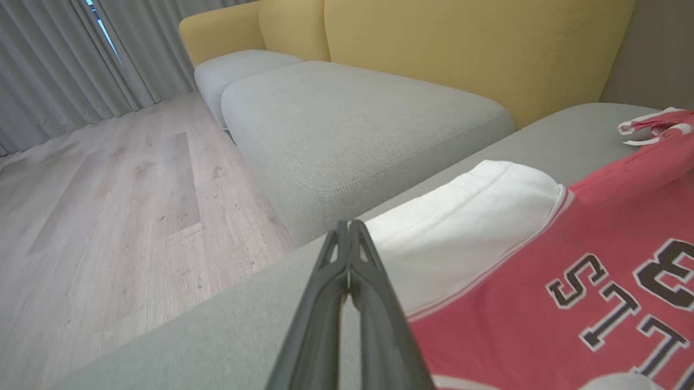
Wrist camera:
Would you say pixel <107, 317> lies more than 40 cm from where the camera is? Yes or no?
Yes.

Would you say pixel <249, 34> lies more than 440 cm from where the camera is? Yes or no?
No.

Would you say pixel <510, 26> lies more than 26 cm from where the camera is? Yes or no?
Yes.

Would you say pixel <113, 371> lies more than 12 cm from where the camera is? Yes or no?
Yes.

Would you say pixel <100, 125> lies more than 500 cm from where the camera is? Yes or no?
No.

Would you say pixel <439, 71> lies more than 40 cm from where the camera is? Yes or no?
Yes.

